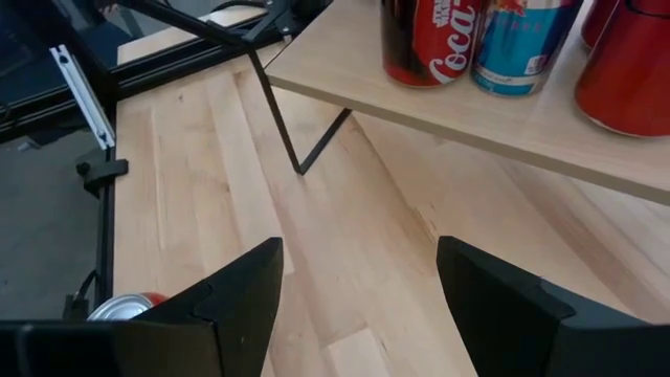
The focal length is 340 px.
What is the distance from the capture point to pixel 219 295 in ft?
0.219

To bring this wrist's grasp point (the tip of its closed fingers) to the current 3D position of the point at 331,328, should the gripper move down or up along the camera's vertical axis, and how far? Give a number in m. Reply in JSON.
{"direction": "down", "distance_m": 0.107}

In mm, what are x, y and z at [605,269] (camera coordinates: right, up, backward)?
(243, -71, -301)

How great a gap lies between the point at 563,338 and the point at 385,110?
0.214 meters

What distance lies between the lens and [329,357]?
29.6 cm

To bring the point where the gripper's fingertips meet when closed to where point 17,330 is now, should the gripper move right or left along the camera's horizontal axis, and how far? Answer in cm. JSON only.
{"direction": "left", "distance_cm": 4.3}

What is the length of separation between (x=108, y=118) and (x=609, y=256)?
2.198 ft

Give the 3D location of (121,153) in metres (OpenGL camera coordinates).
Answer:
(-0.308, 0.054, -0.491)

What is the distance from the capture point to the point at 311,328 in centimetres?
31.3

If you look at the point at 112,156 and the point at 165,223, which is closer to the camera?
the point at 165,223

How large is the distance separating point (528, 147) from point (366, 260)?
0.601 feet

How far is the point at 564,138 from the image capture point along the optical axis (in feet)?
0.701

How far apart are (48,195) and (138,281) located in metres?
1.745

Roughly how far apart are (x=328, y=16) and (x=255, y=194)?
0.694ft

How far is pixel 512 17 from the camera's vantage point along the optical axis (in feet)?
0.646

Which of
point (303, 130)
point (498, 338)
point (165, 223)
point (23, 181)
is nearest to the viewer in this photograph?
point (498, 338)

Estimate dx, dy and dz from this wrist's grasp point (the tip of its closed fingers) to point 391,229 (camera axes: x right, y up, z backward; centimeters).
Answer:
(4.9, -2.2, -24.7)

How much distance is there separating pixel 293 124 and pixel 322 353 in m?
0.292

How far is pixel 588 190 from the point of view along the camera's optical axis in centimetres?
34.6

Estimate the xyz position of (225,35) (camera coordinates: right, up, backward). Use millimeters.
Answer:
(-177, 254, -554)

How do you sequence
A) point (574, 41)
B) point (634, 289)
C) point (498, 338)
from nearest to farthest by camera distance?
point (498, 338) < point (574, 41) < point (634, 289)

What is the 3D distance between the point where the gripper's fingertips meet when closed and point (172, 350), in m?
0.072

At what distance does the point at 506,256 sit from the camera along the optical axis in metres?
0.322

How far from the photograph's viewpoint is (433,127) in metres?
0.241

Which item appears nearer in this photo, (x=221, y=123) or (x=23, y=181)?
(x=221, y=123)

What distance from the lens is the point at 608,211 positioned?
33.1 centimetres

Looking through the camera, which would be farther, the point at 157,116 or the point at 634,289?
the point at 157,116
